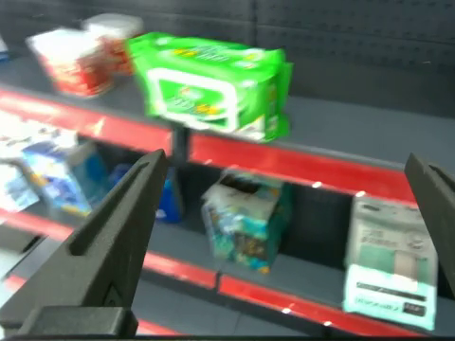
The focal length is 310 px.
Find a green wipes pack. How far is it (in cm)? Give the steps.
Location: (215, 81)
Edges: (137, 76), (286, 98)
Span in the image = √((286 - 137)² + (98 - 76)²) = 151 px
Actual span ≈ 19.0 cm
Distance from the camera = focal length · actual span / span in the image = 310 · 19.0 / 151 = 39.0 cm
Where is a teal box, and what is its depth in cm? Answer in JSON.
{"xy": [68, 169], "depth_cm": 72.1}
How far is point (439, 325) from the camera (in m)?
0.63
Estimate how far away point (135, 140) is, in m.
0.46
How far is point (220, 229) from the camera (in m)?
0.65
